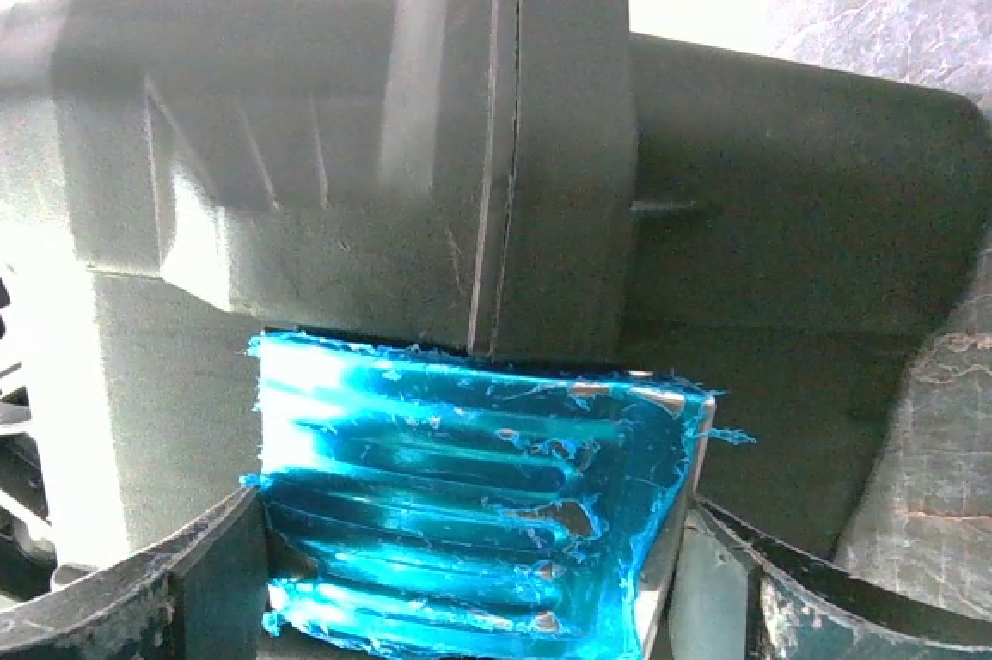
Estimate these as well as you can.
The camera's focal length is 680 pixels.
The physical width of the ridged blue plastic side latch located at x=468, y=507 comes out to 3 inches.
